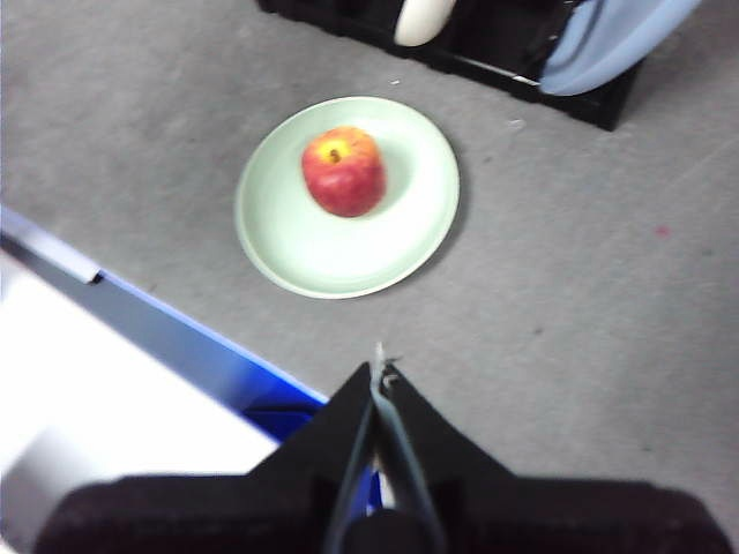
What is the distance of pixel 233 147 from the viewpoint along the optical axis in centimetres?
52.5

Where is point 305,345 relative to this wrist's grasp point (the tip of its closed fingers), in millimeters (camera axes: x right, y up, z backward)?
(-63, -35, -312)

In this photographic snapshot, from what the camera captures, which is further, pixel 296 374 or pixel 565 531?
pixel 296 374

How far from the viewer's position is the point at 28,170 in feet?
1.81

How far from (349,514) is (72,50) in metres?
0.69

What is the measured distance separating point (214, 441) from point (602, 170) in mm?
408

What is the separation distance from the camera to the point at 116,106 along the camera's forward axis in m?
0.56

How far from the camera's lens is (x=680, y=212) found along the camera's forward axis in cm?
43.4

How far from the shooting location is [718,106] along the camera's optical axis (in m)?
0.46

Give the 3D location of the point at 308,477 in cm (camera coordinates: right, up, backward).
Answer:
(-0.8, -2.3, -5.8)

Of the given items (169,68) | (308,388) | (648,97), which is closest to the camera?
(308,388)

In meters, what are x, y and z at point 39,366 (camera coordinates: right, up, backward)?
(-0.312, -0.084, -0.481)

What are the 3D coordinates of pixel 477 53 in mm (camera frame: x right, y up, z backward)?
(96, 217, -511)

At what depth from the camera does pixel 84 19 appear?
61.7cm

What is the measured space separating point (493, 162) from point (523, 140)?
0.04 m

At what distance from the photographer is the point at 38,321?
19.69 inches

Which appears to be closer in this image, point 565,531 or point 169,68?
point 565,531

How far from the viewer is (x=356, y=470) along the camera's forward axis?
95mm

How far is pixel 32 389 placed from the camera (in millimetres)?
473

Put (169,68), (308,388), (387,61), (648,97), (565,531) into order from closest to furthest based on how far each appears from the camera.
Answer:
(565,531), (308,388), (648,97), (387,61), (169,68)

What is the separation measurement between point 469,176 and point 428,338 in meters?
0.16

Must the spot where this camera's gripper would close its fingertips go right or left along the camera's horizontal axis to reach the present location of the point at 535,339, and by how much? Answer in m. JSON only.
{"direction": "right", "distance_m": 0.126}

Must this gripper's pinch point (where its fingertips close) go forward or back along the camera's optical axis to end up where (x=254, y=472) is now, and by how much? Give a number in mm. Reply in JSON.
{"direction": "back", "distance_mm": 54}

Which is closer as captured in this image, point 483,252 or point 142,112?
point 483,252

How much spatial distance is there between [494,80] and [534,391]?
290 millimetres

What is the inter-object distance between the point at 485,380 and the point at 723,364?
176 mm

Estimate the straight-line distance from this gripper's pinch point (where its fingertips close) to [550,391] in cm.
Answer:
30.8
